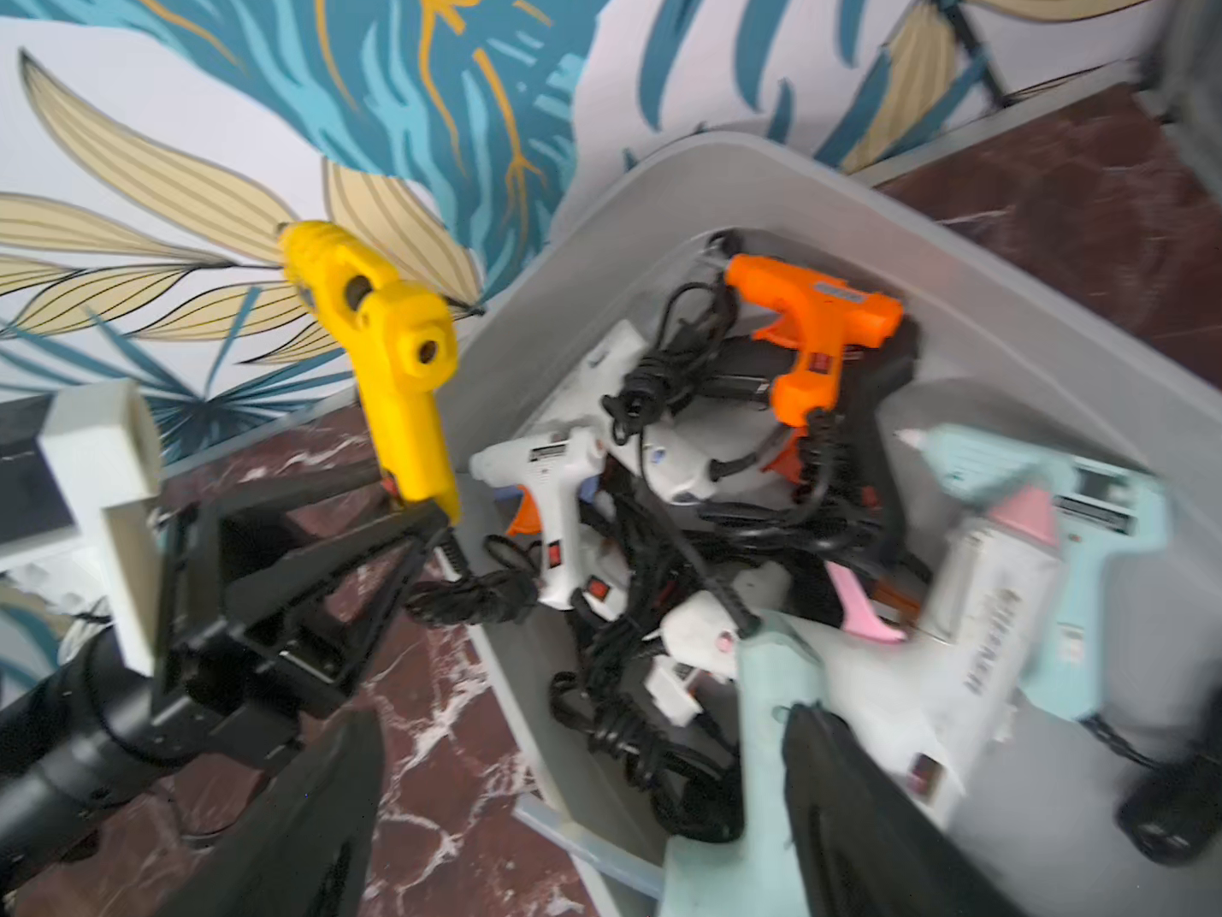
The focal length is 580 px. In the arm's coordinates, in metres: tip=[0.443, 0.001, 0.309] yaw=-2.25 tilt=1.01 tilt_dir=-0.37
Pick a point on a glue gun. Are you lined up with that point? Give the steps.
Glue gun: pixel (1107, 499)
Spot straight below the gripper: (804, 732)
Offset right in the image ≈ 0.155 m
Offset up in the image ≈ 0.091 m
Image right, in the arm's axes = (cos(yaw), sin(yaw)) = (cos(-2.25), sin(-2.25)) = (-0.628, -0.778)
Image up, in the arm's axes = (-sin(yaw), cos(yaw)) = (0.778, -0.628)
Move = offset right × image right + offset up × image up = 0.155 × (-0.628, -0.778) + 0.091 × (0.778, -0.628) = (-0.027, -0.178) m
Target = tip + move = (0.443, 0.001) + (-0.027, -0.178) = (0.416, -0.177) m
Length of the move = √((-0.027)² + (-0.178)²) = 0.180 m
Lined up (within 0.02 m)? 0.180 ≥ 0.02, so no
